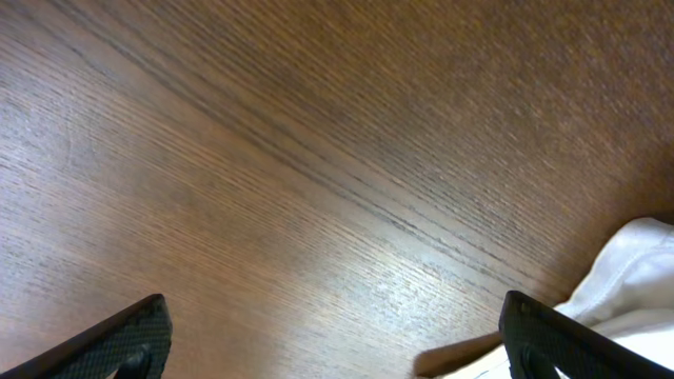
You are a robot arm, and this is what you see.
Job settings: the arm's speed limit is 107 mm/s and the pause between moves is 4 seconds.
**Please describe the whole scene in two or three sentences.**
The view looks onto a brown wooden surface with dark grain running diagonally across it. A white piece of fabric lies at the lower right, partly out of frame. Two dark gripper fingers reach in from the bottom left and bottom right corners.

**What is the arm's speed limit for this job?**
The arm's speed limit is 107 mm/s.

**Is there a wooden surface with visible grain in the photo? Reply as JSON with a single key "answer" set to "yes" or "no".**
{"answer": "yes"}

**Moving forward 15 cm along where it's aimed, does the hand stay short of the white garment at [627, 279]? Yes or no?**
no

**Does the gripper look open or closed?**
It looks open.

